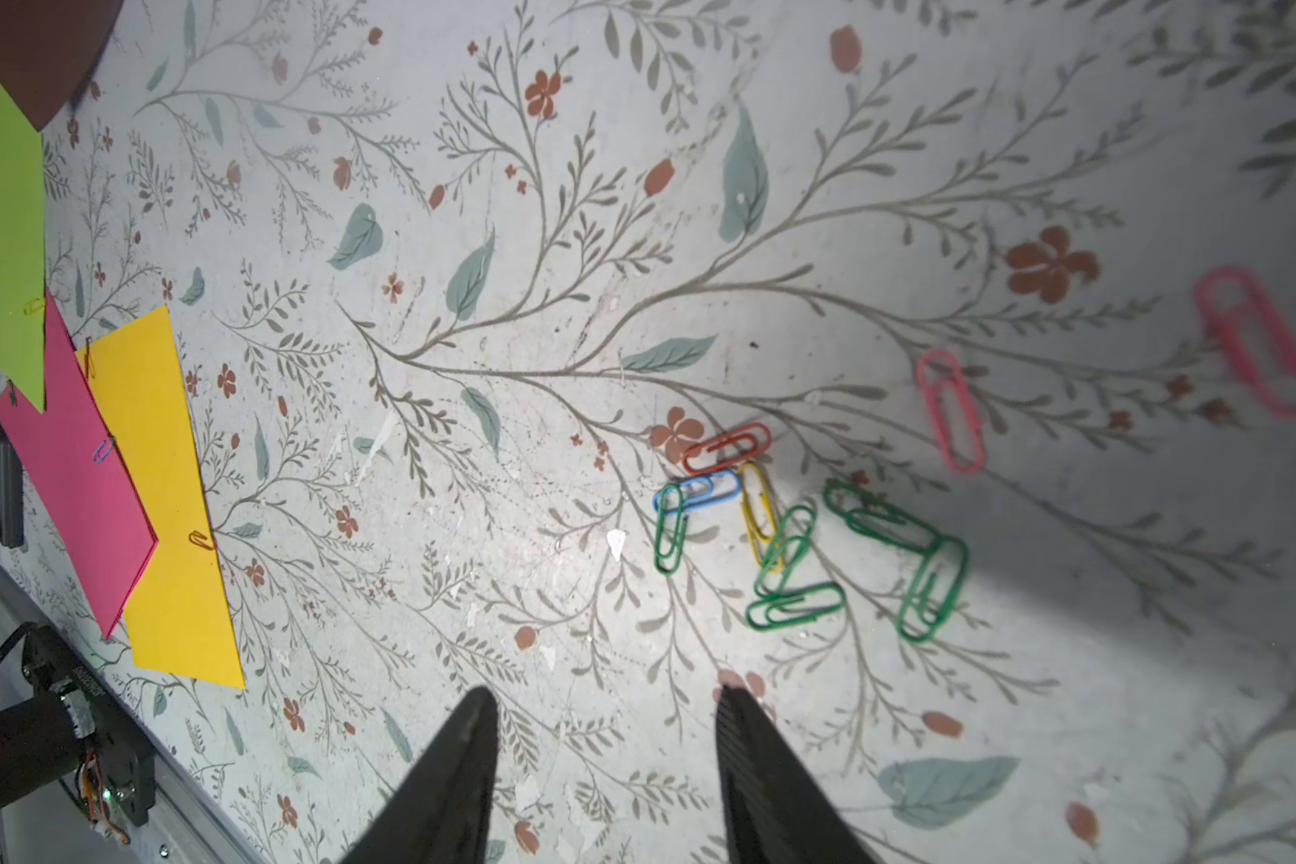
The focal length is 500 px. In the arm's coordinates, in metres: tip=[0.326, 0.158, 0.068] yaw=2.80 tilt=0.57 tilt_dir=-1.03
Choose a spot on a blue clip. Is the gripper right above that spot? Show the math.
Blue clip: pixel (105, 451)
Where the gripper would land: (705, 596)
Offset right in the image ≈ -0.409 m
Offset up in the image ≈ 0.011 m
Image right, in the arm's axes = (cos(yaw), sin(yaw)) = (cos(2.80), sin(2.80)) = (-0.942, 0.335)
Image up, in the arm's axes = (-sin(yaw), cos(yaw)) = (-0.335, -0.942)
Move = offset right × image right + offset up × image up = -0.409 × (-0.942, 0.335) + 0.011 × (-0.335, -0.942) = (0.382, -0.147) m
New position = tip + move = (0.326, 0.158) + (0.382, -0.147) = (0.708, 0.011) m
Distance to move = √(0.382² + (-0.147)²) = 0.409 m
Lined up (within 0.02 m)? 0.409 ≥ 0.02, so no
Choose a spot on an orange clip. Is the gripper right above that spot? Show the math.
Orange clip: pixel (199, 538)
Where the gripper would land: (705, 596)
Offset right in the image ≈ -0.298 m
Offset up in the image ≈ -0.030 m (as if seen from straight overhead; perspective puts the point's pixel above the landing spot)
Image right, in the arm's axes = (cos(yaw), sin(yaw)) = (cos(2.80), sin(2.80)) = (-0.942, 0.335)
Image up, in the arm's axes = (-sin(yaw), cos(yaw)) = (-0.335, -0.942)
Move = offset right × image right + offset up × image up = -0.298 × (-0.942, 0.335) + (-0.030) × (-0.335, -0.942) = (0.291, -0.072) m
New position = tip + move = (0.326, 0.158) + (0.291, -0.072) = (0.617, 0.086) m
Distance to move = √(0.291² + (-0.072)²) = 0.300 m
Lined up (within 0.02 m)? 0.300 ≥ 0.02, so no
